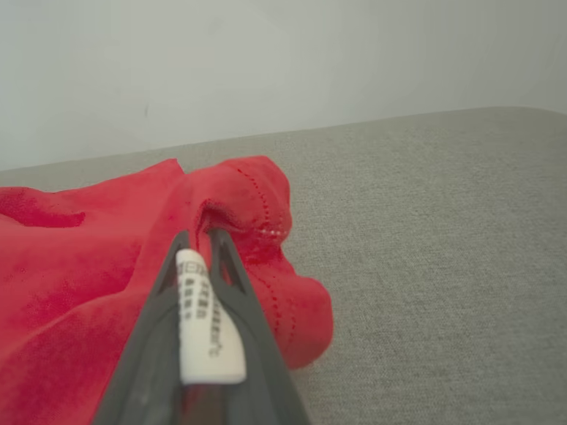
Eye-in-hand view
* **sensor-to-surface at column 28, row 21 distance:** 43.6 centimeters.
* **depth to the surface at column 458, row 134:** 36.4 centimeters.
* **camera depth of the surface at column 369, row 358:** 16.4 centimeters.
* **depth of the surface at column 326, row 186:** 28.2 centimeters.
